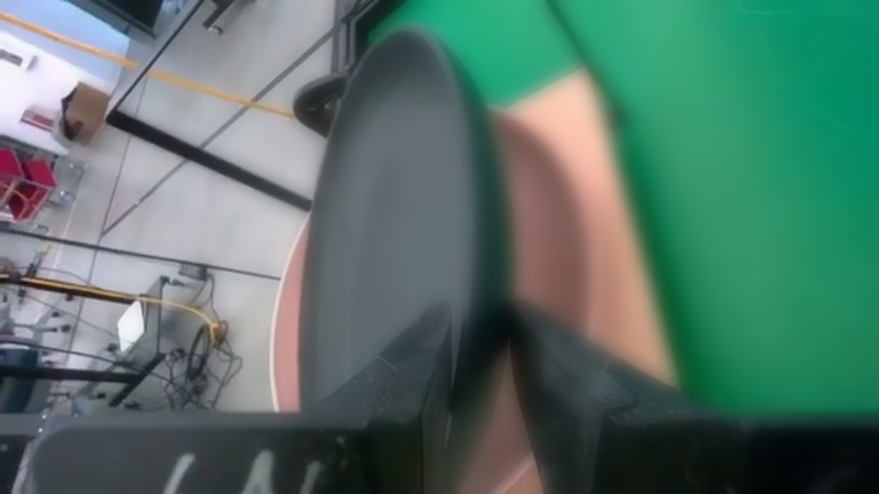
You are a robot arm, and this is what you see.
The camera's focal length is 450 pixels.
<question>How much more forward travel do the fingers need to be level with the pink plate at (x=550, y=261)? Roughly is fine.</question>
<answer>approximately 7 cm</answer>
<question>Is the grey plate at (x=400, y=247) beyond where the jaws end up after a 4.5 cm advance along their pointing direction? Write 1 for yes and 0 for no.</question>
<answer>1</answer>
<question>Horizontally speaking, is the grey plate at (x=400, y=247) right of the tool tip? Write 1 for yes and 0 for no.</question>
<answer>0</answer>
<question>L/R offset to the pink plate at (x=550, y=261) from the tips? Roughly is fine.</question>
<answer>right by 3 cm</answer>
